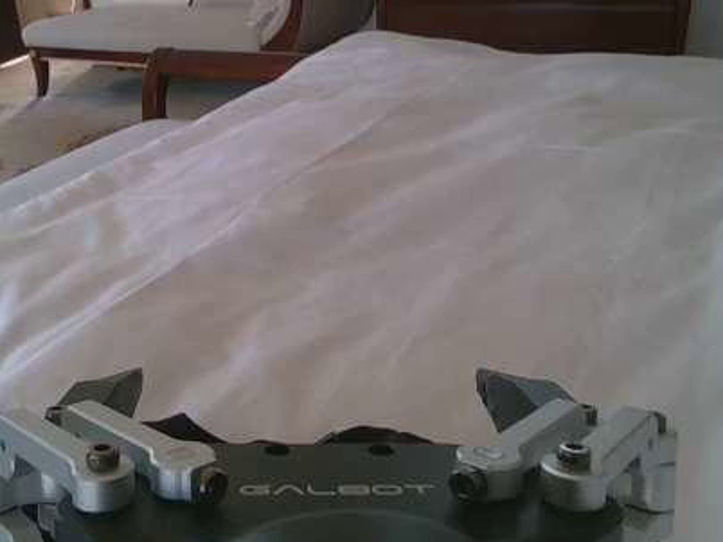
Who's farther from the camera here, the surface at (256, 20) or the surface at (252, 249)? surface at (256, 20)
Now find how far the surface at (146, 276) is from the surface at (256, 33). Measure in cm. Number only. 261
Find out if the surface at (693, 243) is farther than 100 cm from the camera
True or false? False
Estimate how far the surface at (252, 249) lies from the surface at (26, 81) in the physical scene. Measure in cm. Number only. 399
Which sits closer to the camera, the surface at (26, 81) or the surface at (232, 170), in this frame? surface at (232, 170)
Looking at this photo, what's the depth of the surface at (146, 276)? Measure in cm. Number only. 56
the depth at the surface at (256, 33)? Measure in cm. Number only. 294
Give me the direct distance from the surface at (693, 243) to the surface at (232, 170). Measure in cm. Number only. 45
